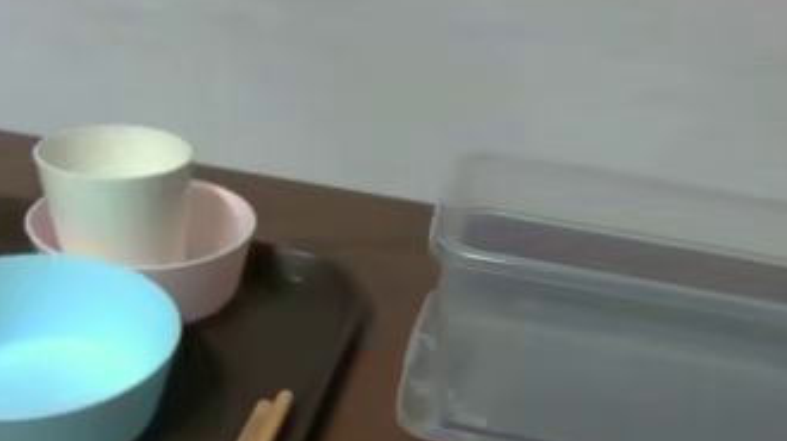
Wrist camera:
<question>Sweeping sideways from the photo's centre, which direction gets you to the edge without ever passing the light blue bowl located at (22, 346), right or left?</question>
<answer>right</answer>
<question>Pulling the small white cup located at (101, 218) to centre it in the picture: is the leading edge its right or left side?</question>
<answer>right</answer>
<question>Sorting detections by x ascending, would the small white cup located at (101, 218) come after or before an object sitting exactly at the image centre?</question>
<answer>before</answer>
